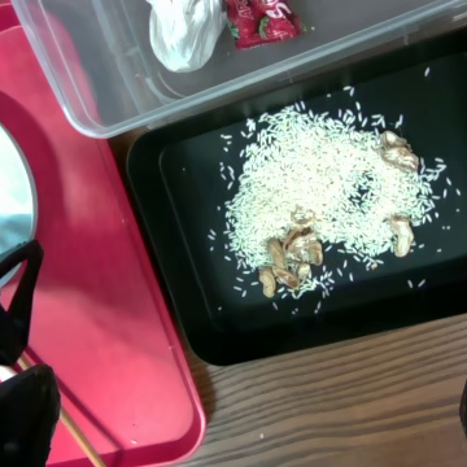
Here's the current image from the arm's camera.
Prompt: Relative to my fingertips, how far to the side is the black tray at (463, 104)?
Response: right by 0.145 metres

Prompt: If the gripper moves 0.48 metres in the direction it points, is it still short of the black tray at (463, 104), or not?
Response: nope

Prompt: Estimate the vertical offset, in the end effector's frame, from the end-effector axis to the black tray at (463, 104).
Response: up by 0.030 metres

